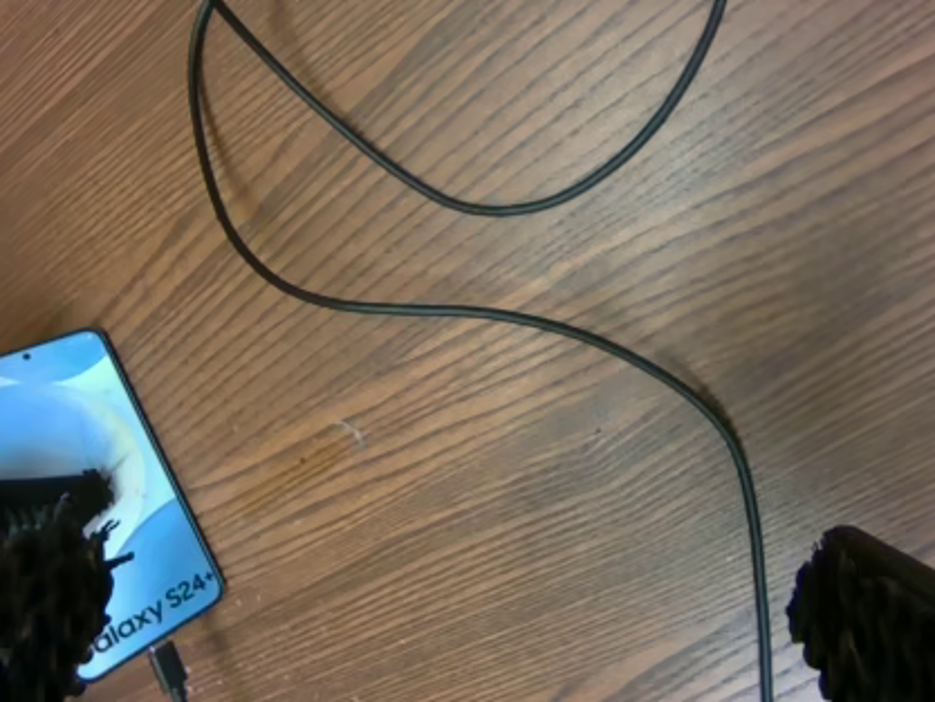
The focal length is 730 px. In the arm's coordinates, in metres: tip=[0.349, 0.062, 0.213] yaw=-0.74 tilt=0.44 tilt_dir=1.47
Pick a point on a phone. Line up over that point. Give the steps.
Phone: pixel (43, 407)
Going straight down, the gripper lands at: (613, 339)
Gap right in the image ≈ -0.277 m
Gap up in the image ≈ -0.044 m
Image right, in the arm's axes = (cos(yaw), sin(yaw)) = (cos(-0.74), sin(-0.74)) = (0.738, -0.674)
Image up, in the arm's axes = (-sin(yaw), cos(yaw)) = (0.674, 0.738)
Move = gap right × image right + gap up × image up = -0.277 × (0.738, -0.674) + (-0.044) × (0.674, 0.738) = (-0.234, 0.154) m
Goal = tip + move = (0.349, 0.062) + (-0.234, 0.154) = (0.115, 0.216) m
Distance to move = √((-0.234)² + 0.154²) = 0.280 m
Lined up to begin with (within 0.02 m)? 0.280 ≥ 0.02, so no
